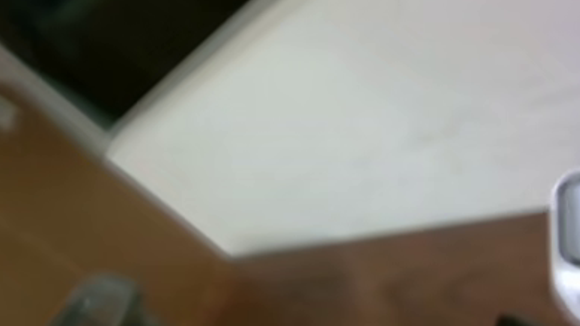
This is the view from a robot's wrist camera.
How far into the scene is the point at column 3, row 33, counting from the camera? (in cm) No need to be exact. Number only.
88

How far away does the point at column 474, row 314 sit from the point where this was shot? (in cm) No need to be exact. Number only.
54

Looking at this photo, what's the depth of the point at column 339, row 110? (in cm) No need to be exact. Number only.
59

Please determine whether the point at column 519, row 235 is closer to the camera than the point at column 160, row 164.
Yes

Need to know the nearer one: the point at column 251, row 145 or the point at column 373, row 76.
point at column 373, row 76

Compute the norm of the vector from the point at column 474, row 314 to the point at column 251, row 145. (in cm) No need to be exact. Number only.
37

